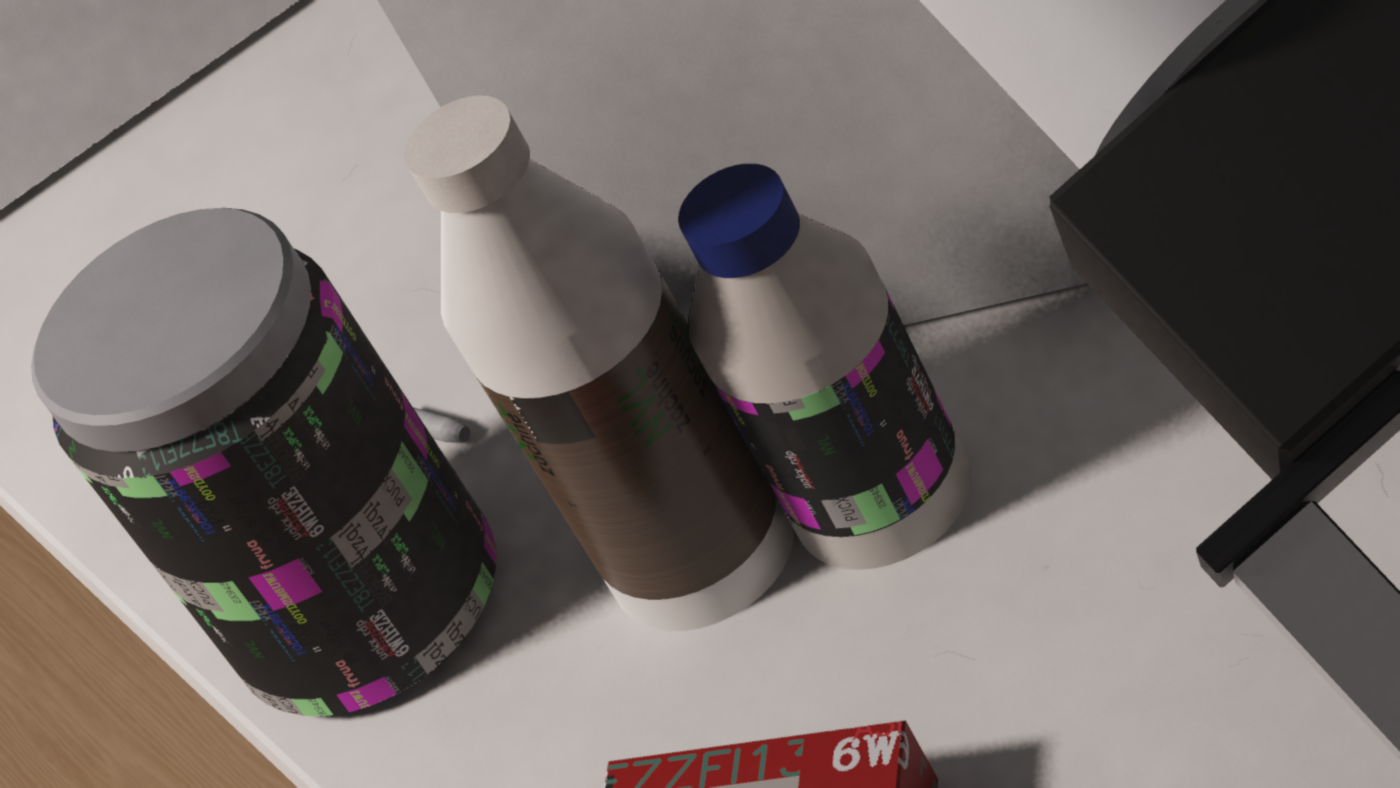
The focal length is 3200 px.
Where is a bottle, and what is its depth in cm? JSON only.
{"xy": [819, 374], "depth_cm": 85.9}
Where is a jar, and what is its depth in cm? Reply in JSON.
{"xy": [264, 460], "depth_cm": 87.6}
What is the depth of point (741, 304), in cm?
85.3
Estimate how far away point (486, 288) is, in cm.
83.9
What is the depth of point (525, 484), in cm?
99.2
